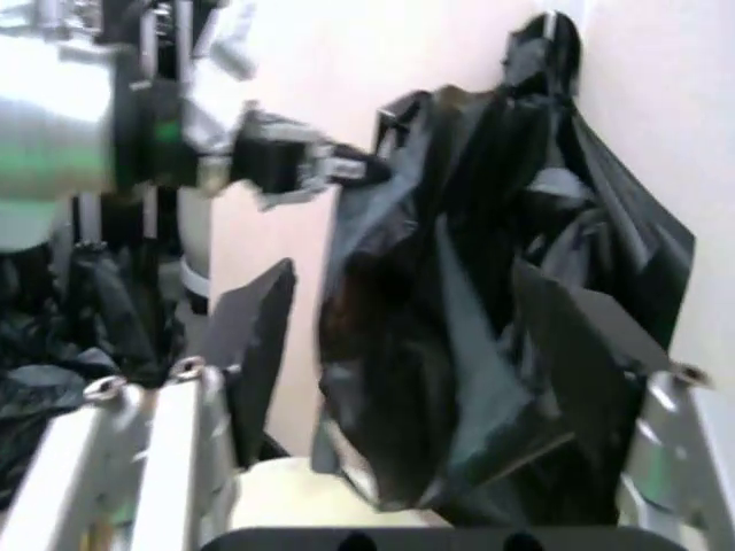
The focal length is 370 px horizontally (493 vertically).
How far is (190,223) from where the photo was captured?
113.9 centimetres

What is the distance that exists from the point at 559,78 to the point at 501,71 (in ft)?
0.27

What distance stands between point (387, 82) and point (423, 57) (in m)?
0.06

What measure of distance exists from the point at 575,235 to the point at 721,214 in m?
0.13

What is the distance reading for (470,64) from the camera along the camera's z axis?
0.45 metres

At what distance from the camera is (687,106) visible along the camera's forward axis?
0.34 metres

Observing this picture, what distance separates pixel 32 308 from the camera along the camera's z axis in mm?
868

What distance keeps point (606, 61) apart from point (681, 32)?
0.06 metres

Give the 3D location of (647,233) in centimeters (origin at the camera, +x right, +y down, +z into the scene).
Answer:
(24.5, -2.8, 31.5)

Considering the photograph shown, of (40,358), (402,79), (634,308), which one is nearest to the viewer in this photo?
(634,308)

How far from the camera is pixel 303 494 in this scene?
1.316ft

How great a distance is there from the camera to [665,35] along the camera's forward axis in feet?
1.13

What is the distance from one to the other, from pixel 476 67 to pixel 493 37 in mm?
30

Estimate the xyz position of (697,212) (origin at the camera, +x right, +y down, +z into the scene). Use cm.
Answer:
(31.4, -4.5, 34.3)

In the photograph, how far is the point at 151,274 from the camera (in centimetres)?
102.6

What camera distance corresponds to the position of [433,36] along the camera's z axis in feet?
1.55

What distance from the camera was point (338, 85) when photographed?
568 millimetres

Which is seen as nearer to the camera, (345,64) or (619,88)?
(619,88)

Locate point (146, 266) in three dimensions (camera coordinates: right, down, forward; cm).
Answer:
(-59.3, -2.1, 101.4)

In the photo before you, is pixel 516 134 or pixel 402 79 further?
pixel 402 79

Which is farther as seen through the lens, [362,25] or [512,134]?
[362,25]

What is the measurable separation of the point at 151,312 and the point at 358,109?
0.73 meters

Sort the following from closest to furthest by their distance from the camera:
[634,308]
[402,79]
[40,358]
[634,308] < [402,79] < [40,358]
